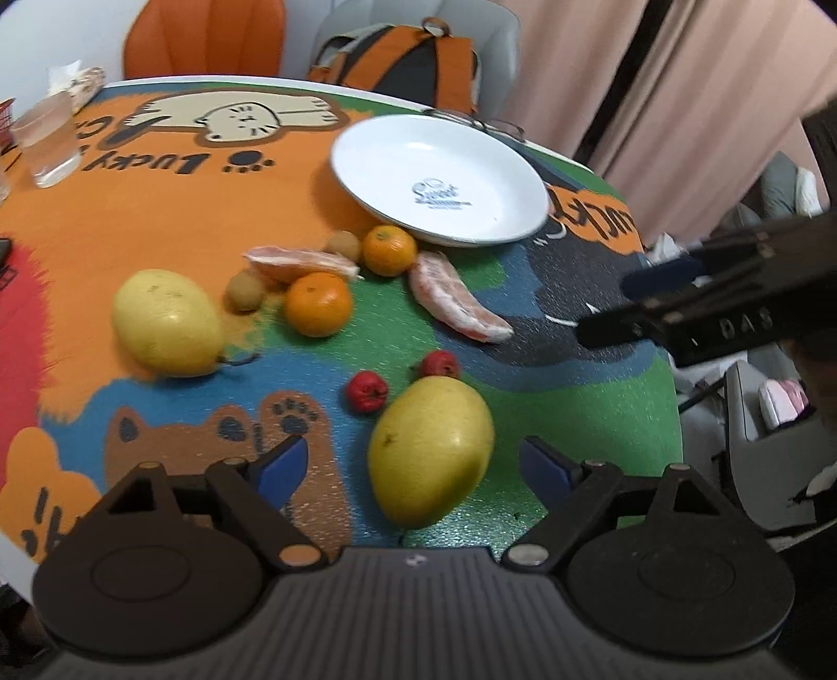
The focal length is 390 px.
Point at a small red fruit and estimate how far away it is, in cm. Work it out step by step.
Position in the image: (367, 391)
Edges: (352, 407), (382, 377)
Size in the image = √((382 - 352)² + (407 - 377)²) = 42 px
Physical size ≈ 2.5 cm
Depth = focal length · physical size / size in the image = 390 · 2.5 / 42 = 23.2 cm
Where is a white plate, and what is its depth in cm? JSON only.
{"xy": [437, 178], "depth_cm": 36.9}
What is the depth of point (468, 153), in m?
0.39
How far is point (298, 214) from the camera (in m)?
0.31
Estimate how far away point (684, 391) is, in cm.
124.1
